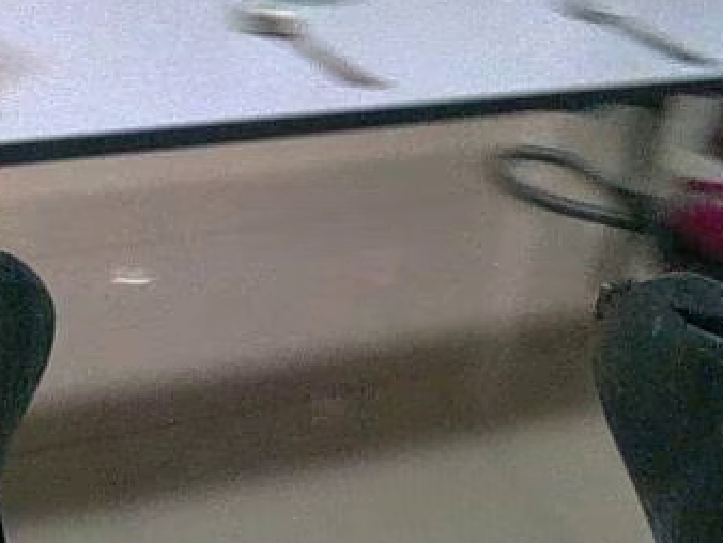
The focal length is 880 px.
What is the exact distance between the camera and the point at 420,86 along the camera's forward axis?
1.871ft

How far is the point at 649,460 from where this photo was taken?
9.3cm

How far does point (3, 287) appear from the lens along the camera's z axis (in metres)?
0.09

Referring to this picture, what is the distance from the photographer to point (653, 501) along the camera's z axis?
0.304ft

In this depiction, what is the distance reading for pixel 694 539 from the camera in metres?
0.09

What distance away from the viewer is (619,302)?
100mm

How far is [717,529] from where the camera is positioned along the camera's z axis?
0.08m

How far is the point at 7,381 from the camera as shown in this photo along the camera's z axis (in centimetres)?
8.5
